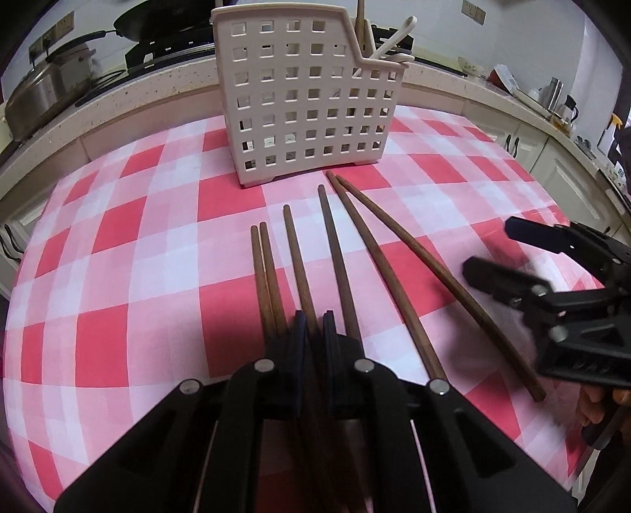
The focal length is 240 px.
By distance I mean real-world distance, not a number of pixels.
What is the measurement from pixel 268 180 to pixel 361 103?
0.10 meters

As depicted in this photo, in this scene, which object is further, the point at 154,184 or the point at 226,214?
the point at 154,184

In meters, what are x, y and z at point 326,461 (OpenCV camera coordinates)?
(0.006, 0.098, 0.089)

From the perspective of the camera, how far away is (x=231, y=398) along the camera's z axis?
61 millimetres

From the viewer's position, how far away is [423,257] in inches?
6.39

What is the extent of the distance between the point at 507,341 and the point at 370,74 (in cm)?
22.1

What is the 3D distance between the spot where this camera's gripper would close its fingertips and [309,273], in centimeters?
3.3

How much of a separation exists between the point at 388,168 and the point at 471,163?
0.15 meters

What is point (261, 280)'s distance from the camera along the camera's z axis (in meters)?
0.15

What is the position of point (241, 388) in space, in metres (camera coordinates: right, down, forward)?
(-0.022, 0.040, 0.065)

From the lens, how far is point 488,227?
190 mm

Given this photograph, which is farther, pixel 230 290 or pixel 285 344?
pixel 230 290

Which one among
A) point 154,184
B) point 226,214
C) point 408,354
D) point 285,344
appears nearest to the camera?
point 285,344

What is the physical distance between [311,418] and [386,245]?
0.12 m

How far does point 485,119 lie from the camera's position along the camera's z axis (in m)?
0.42

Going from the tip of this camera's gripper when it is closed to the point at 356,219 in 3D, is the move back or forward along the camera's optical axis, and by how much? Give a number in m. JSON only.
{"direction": "forward", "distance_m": 0.047}

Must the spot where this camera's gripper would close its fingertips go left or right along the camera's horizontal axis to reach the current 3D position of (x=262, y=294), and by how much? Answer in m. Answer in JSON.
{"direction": "left", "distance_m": 0.030}

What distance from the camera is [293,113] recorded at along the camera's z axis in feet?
0.51

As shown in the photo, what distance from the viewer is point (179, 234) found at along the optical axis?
16.4 centimetres

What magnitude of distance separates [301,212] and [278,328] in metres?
0.09

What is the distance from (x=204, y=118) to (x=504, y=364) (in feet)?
1.44

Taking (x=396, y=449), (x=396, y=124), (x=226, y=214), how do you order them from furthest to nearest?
(x=396, y=124), (x=226, y=214), (x=396, y=449)

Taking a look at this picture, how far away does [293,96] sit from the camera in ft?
0.47

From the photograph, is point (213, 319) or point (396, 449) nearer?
point (396, 449)

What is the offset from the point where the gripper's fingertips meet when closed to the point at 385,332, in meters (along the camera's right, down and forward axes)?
(0.041, 0.007, 0.000)

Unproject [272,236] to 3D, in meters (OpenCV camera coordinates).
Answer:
(-0.029, -0.016, 0.166)

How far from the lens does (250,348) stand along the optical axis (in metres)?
0.12
